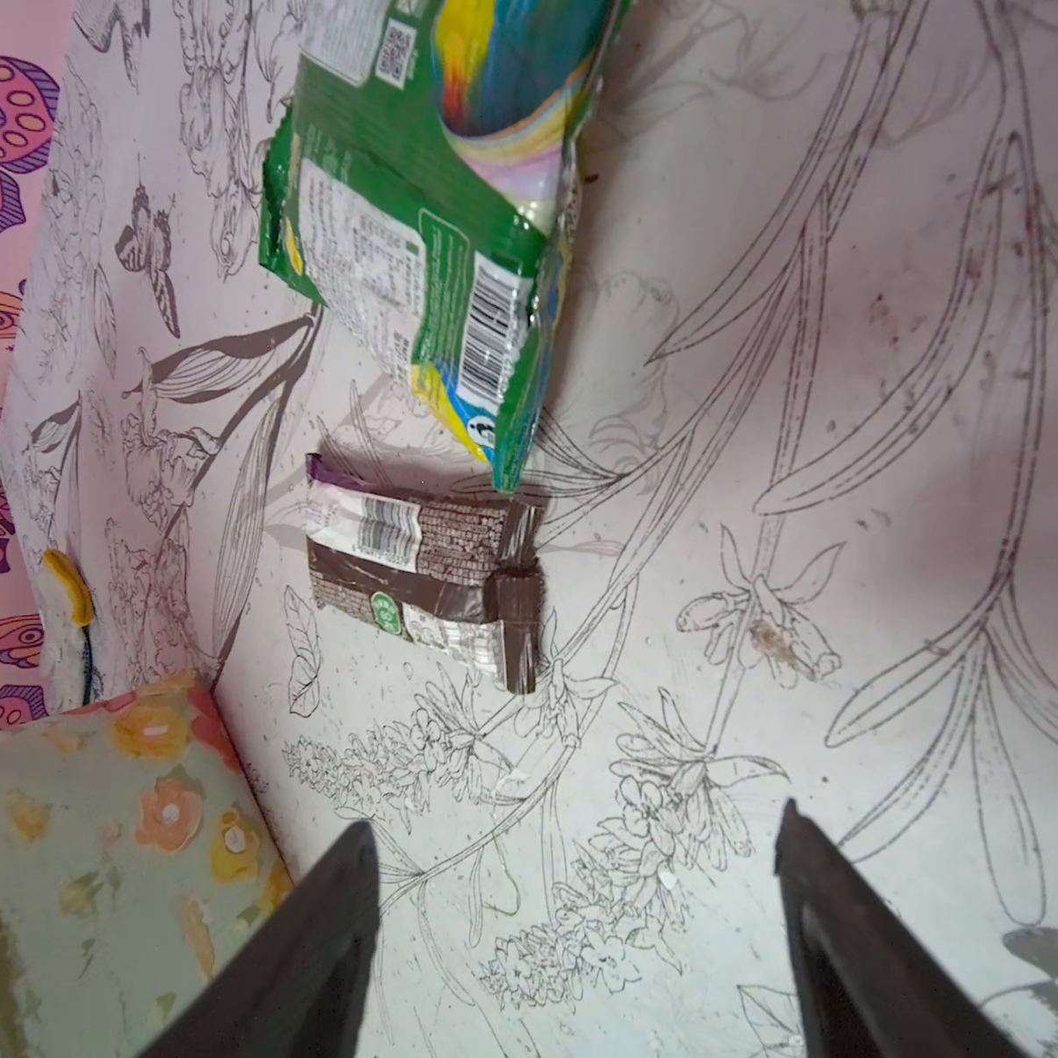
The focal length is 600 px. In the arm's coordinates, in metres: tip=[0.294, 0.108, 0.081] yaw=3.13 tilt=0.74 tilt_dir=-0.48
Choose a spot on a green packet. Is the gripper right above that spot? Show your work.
Green packet: pixel (423, 167)
Going straight down, the gripper lands at: (750, 692)
Error right in the picture ~ -0.069 m
Error up in the picture ~ 0.119 m
Picture right, in the arm's axes = (cos(yaw), sin(yaw)) = (cos(3.13), sin(3.13)) = (-1.000, 0.012)
Picture up, in the arm's axes = (-sin(yaw), cos(yaw)) = (-0.012, -1.000)
Move = error right * picture right + error up * picture up = -0.069 * (-1.000, 0.012) + 0.119 * (-0.012, -1.000) = (0.068, -0.120) m
New position = tip + move = (0.294, 0.108) + (0.068, -0.120) = (0.362, -0.012) m
Distance to move = sqrt(0.068**2 + (-0.120)**2) = 0.138 m
Lined up (within 0.02 m)? 0.138 >= 0.02, so no
